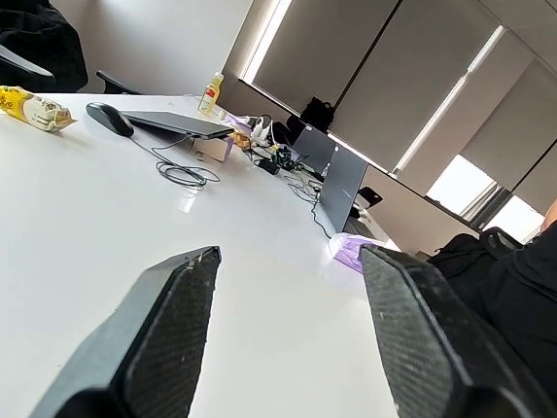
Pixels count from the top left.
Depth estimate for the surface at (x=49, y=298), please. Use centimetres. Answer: 24.3 centimetres.
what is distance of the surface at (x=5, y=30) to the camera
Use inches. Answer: 42.5 inches.
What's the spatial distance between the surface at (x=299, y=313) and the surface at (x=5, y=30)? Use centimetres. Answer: 141.9 centimetres.
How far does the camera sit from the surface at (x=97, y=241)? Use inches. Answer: 13.1 inches.
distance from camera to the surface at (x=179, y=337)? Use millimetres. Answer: 67 millimetres.
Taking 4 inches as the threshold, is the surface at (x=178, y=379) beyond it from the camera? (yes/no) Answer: No.
